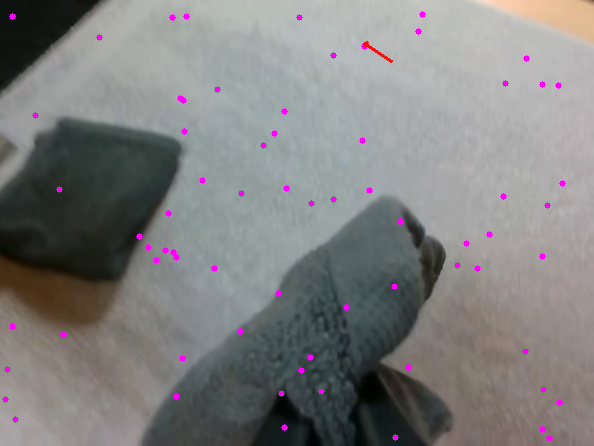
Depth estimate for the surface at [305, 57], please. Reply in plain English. Somewhere near 0.543 m.
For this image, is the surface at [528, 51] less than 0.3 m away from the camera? no
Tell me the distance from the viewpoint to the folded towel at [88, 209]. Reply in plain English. Roughly 0.472 m.
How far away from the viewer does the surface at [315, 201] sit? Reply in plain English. Close to 0.485 m.
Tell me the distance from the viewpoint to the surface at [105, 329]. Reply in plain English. I'd estimate 0.465 m.
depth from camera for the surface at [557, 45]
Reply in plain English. Looks like 0.513 m.
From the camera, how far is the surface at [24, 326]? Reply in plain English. I'd estimate 0.473 m.
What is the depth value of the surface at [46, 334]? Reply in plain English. It's 0.468 m away.
